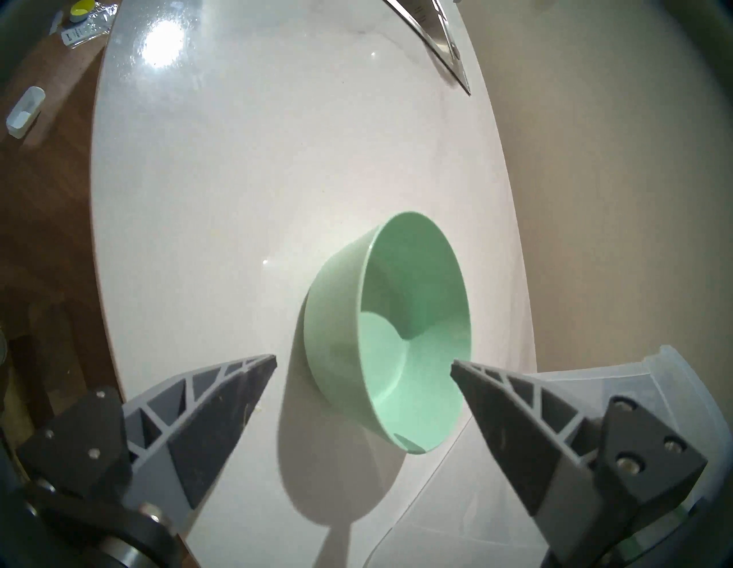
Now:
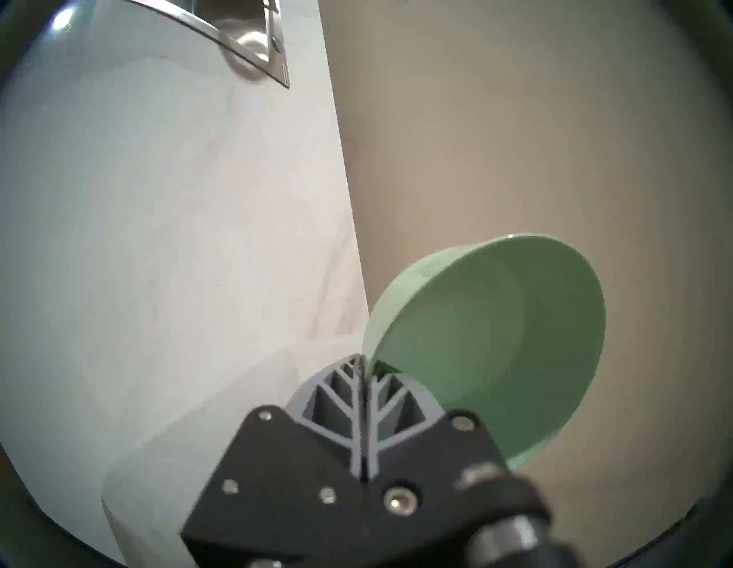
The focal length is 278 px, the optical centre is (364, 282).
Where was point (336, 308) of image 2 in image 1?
[519, 336]
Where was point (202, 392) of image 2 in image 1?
[450, 435]
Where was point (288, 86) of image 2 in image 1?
[469, 93]
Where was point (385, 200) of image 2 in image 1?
[546, 215]
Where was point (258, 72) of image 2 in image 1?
[451, 75]
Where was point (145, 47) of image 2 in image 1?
[375, 23]
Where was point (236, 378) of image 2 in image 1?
[469, 416]
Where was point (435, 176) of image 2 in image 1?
[603, 186]
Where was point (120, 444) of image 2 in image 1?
[386, 515]
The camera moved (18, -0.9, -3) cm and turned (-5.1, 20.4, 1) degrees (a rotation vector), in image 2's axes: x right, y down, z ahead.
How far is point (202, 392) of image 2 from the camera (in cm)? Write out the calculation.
In image 1: (450, 435)
Lens distortion: too large to triangulate
Depth by eye ~ 30.7 cm
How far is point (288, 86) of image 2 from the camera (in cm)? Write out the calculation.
In image 1: (469, 93)
Lens distortion: too large to triangulate
Depth by eye ~ 54.1 cm
